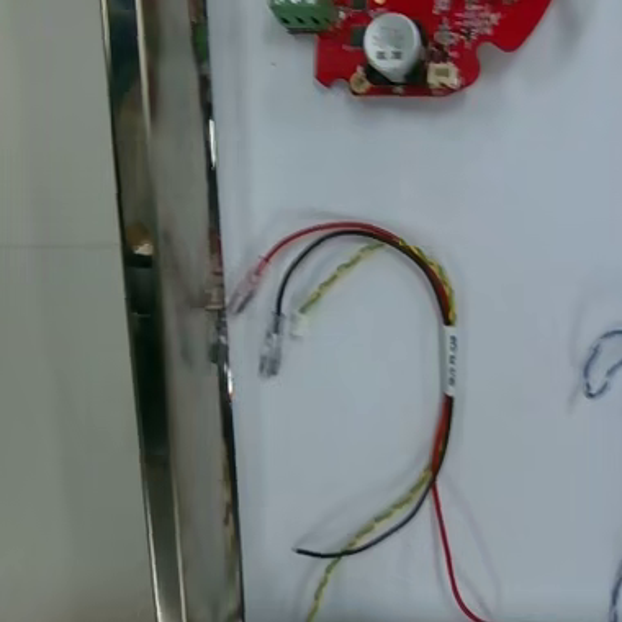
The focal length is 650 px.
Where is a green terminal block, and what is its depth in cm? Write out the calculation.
Pixel: (298, 10)
Endpoints: (272, 9), (336, 9)
Apparent size = 336 - 272 = 64 px
Physical size ≈ 1.9 cm
Depth = focal length * physical size / apparent size = 650 * 1.9 / 64 = 19.3 cm
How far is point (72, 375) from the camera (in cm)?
23.6
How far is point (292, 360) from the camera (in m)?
0.225
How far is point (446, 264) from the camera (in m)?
0.215
